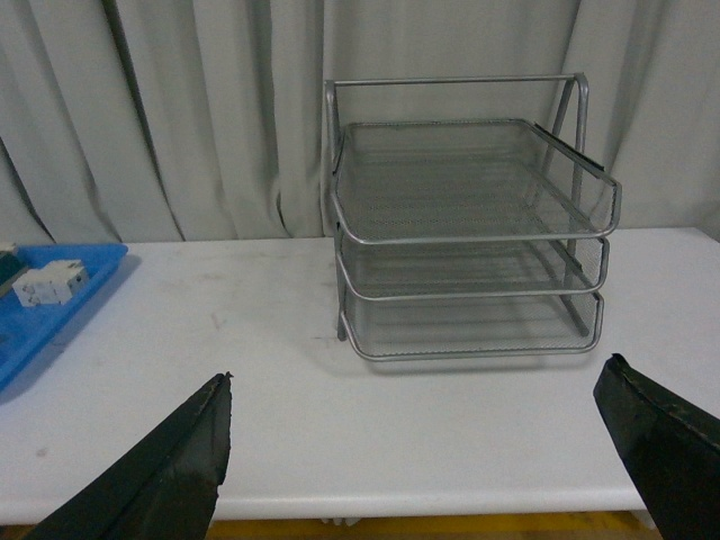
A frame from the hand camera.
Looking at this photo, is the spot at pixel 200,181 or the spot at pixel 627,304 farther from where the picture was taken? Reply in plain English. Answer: The spot at pixel 200,181 is more distant.
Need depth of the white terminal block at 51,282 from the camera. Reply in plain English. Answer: Somewhere near 0.574 m.
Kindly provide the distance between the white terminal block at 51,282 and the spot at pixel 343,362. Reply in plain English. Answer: I'd say 0.400 m.
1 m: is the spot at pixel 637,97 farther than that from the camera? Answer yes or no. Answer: No.
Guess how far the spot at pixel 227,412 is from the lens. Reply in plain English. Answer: It's 0.098 m away.
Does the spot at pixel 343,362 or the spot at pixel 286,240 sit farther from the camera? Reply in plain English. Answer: The spot at pixel 286,240 is further away.
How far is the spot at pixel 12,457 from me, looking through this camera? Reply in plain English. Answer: Depth: 0.397 m.
